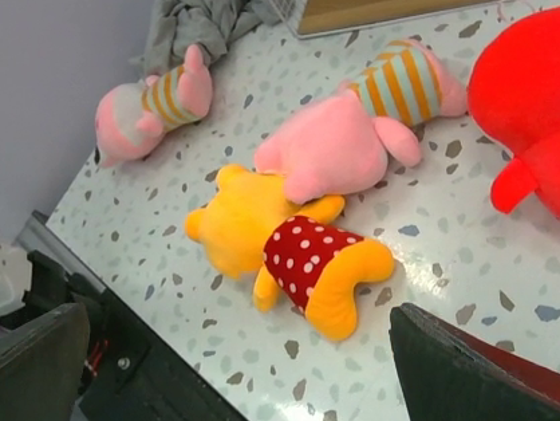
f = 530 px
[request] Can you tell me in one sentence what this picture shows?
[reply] Several soft plush toys in pink, yellow and red lie on a speckled light surface, with a bunched-up grey cloth near the top and dark gripper fingers at the bottom.
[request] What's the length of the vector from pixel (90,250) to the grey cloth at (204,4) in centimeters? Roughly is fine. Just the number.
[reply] 38
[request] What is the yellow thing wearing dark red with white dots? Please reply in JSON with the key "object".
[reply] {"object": "plush toy"}
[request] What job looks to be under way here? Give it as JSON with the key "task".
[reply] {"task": "possibly picking up or sorting stuffed toys with a gripper"}
